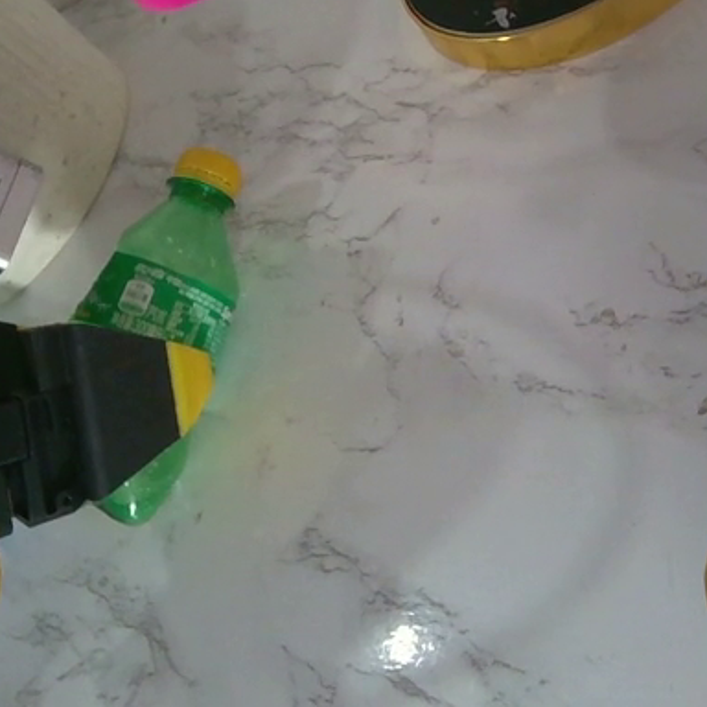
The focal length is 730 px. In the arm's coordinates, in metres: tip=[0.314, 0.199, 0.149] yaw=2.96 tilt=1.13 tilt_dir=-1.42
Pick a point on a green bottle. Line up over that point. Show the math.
Green bottle: at (166, 284)
Going straight down, the gripper lands at: (655, 655)
Error right in the image ≈ -0.150 m
Error up in the image ≈ 0.139 m
Image right, in the arm's axes = (cos(yaw), sin(yaw)) = (cos(2.96), sin(2.96)) = (-0.984, 0.181)
Image up, in the arm's axes = (-sin(yaw), cos(yaw)) = (-0.181, -0.984)
Move = error right · image right + error up · image up = -0.150 · (-0.984, 0.181) + 0.139 · (-0.181, -0.984) = (0.122, -0.164) m
Target = tip + move = (0.314, 0.199) + (0.122, -0.164) = (0.436, 0.035) m
Length of the move = √(0.122² + (-0.164)²) = 0.204 m
Lined up already (within 0.02 m)? 0.204 ≥ 0.02, so no
